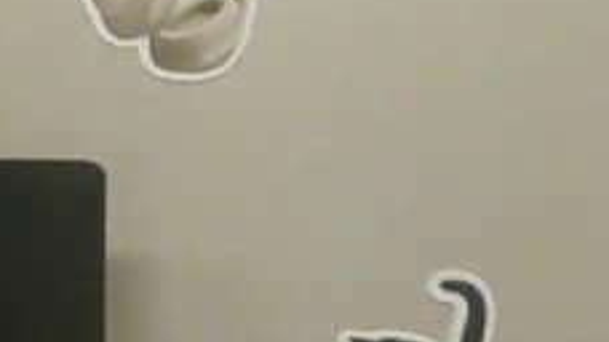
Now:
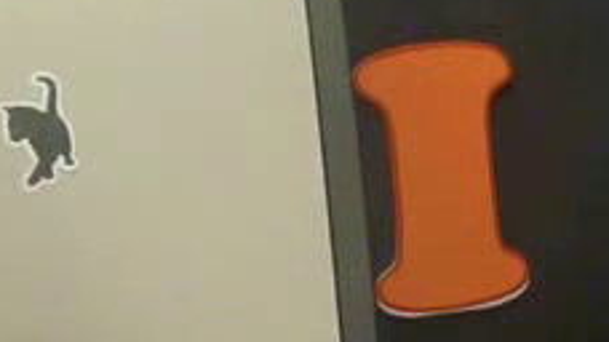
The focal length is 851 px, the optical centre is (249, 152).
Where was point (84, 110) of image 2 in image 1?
out of view
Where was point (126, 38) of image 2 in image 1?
out of view
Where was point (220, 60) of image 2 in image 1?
out of view
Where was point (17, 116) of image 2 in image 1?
out of view
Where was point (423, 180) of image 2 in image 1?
out of view
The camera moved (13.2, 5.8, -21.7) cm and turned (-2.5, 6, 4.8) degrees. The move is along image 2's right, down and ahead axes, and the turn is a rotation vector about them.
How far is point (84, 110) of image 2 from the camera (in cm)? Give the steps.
Match in image 1: out of view, so can't triangulate
Depth ≈ 40.2 cm
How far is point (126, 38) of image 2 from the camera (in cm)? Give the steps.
Match in image 1: out of view, so can't triangulate
Depth ≈ 40.2 cm
